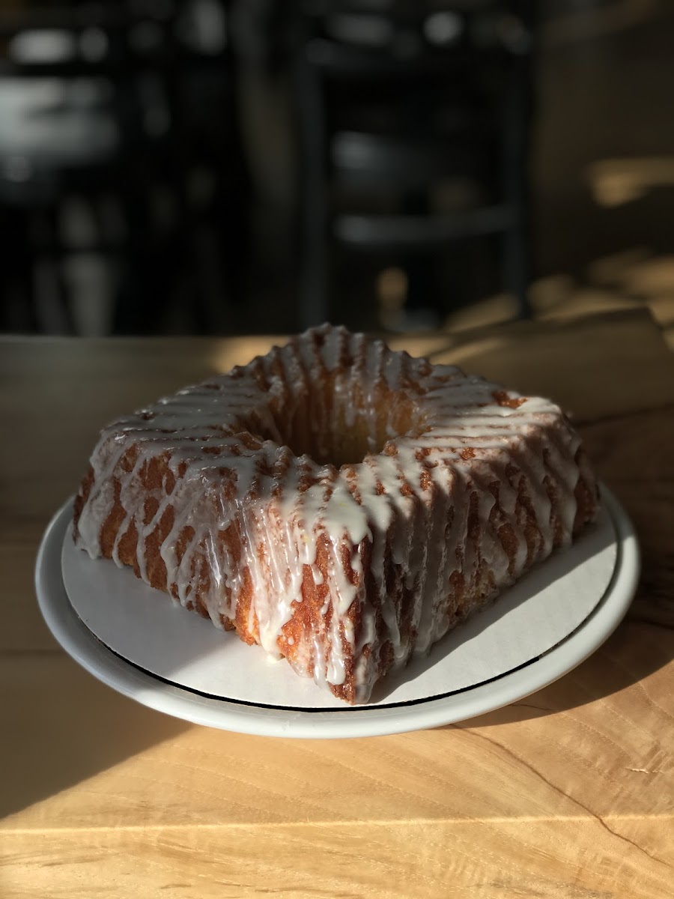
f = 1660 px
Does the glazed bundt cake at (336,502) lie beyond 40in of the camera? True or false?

false

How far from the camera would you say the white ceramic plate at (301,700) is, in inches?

28.8in

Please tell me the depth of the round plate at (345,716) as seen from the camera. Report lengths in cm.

72.1cm

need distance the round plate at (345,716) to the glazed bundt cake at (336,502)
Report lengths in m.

0.097m

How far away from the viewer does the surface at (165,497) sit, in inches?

31.4in

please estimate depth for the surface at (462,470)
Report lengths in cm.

77.6cm

